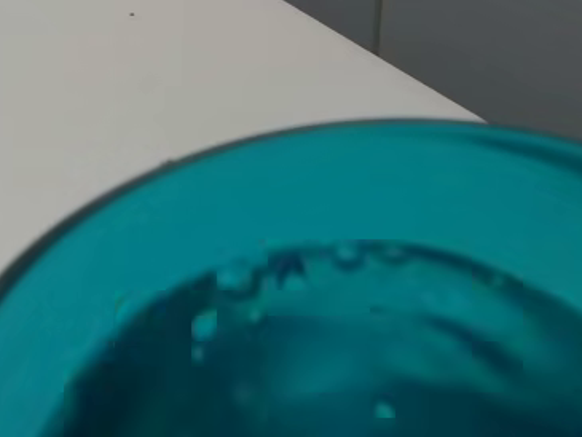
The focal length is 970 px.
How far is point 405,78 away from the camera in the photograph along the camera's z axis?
29.4 cm

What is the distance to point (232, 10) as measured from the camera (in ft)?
1.065

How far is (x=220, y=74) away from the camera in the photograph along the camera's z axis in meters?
0.296

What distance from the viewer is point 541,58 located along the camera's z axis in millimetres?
401

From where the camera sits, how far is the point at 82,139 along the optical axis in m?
0.272

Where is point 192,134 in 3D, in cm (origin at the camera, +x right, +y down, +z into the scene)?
(-2.7, -2.3, 27.4)

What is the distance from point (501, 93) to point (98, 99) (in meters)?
0.205

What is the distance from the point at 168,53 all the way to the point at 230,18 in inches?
1.10

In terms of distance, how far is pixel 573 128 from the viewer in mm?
407

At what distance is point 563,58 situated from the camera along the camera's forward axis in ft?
1.290

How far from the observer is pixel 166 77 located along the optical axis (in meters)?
0.296

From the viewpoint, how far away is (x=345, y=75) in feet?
0.971

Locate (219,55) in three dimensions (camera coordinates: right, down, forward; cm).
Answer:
(-2.2, -5.1, 30.5)

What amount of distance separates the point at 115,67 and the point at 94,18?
31 mm

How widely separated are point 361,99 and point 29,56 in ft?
0.334

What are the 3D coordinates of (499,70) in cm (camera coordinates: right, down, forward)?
(9.2, -6.5, 42.1)
